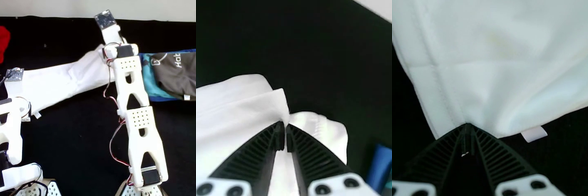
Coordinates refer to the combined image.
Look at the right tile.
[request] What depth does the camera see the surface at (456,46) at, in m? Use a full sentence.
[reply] From the viewpoint of this photo, the surface at (456,46) is 0.131 meters away.
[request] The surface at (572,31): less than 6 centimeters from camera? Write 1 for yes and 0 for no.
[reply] 0
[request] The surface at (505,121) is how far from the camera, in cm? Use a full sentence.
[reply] The camera sees the surface at (505,121) at a depth of 14.2 centimeters.
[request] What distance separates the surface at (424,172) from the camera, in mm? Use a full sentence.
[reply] In camera coordinates, the surface at (424,172) has a depth of 89 millimeters.
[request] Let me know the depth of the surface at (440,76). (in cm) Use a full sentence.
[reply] From the viewpoint of this photo, the surface at (440,76) is 13.4 centimeters away.
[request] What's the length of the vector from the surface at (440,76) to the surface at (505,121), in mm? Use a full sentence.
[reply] The real-world distance between the surface at (440,76) and the surface at (505,121) is approximately 57 millimeters.
